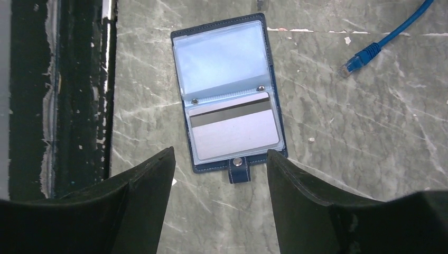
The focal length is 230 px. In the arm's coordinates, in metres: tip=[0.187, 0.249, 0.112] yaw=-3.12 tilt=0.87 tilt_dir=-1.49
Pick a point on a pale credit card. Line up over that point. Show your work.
Pale credit card: at (232, 127)
Where the gripper would land: (229, 143)
Error right in the picture ≈ 0.004 m
Error up in the picture ≈ 0.017 m
Picture right, in the arm's axes = (cos(yaw), sin(yaw)) = (cos(-3.12), sin(-3.12)) = (-1.000, -0.022)
Picture up, in the arm's axes = (-sin(yaw), cos(yaw)) = (0.022, -1.000)
Move = error right × picture right + error up × picture up = 0.004 × (-1.000, -0.022) + 0.017 × (0.022, -1.000) = (-0.004, -0.017) m
Target = tip + move = (0.187, 0.249) + (-0.004, -0.017) = (0.183, 0.232) m
Length of the move = √((-0.004)² + (-0.017)²) = 0.017 m
Lined up before moving (within 0.02 m)? 0.017 < 0.02, so yes
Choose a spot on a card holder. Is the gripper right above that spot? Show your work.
Card holder: at (227, 90)
Where the gripper would land: (229, 143)
Error right in the picture ≈ -0.002 m
Error up in the picture ≈ 0.055 m
Picture right, in the arm's axes = (cos(yaw), sin(yaw)) = (cos(-3.12), sin(-3.12)) = (-1.000, -0.022)
Picture up, in the arm's axes = (-sin(yaw), cos(yaw)) = (0.022, -1.000)
Move = error right × picture right + error up × picture up = -0.002 × (-1.000, -0.022) + 0.055 × (0.022, -1.000) = (0.003, -0.055) m
Target = tip + move = (0.187, 0.249) + (0.003, -0.055) = (0.190, 0.194) m
Length of the move = √(0.003² + (-0.055)²) = 0.055 m
Lined up (within 0.02 m)? 0.055 ≥ 0.02, so no
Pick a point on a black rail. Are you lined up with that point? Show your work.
Black rail: at (58, 90)
Where the gripper would land: (229, 143)
Error right in the picture ≈ -0.200 m
Error up in the picture ≈ 0.059 m
Picture right, in the arm's axes = (cos(yaw), sin(yaw)) = (cos(-3.12), sin(-3.12)) = (-1.000, -0.022)
Picture up, in the arm's axes = (-sin(yaw), cos(yaw)) = (0.022, -1.000)
Move = error right × picture right + error up × picture up = -0.200 × (-1.000, -0.022) + 0.059 × (0.022, -1.000) = (0.201, -0.055) m
Target = tip + move = (0.187, 0.249) + (0.201, -0.055) = (0.388, 0.194) m
Length of the move = √(0.201² + (-0.055)²) = 0.208 m
Lined up (within 0.02 m)? 0.208 ≥ 0.02, so no
